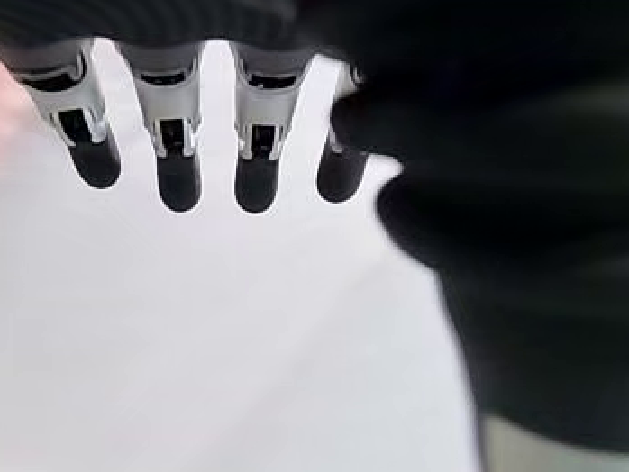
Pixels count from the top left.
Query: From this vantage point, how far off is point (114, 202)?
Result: Roughly 807mm.
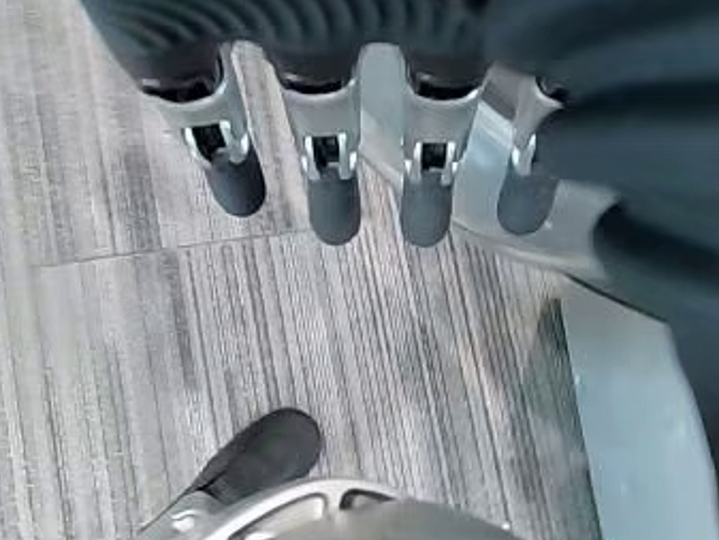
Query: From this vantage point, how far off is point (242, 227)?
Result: Roughly 582mm.
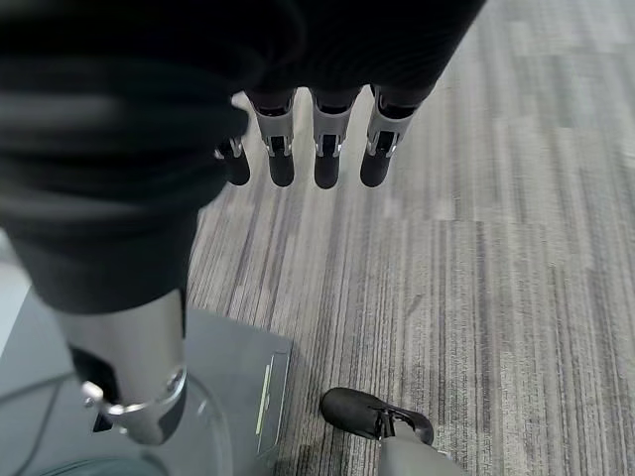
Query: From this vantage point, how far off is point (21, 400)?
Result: Roughly 148mm.
